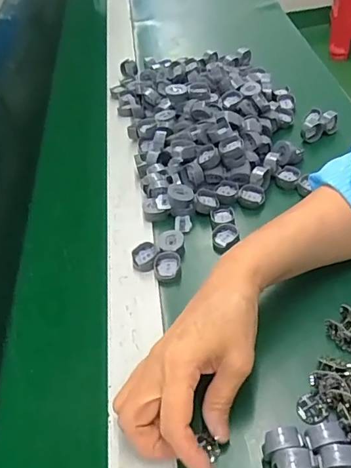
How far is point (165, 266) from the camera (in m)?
0.462
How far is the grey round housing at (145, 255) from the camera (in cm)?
47.6
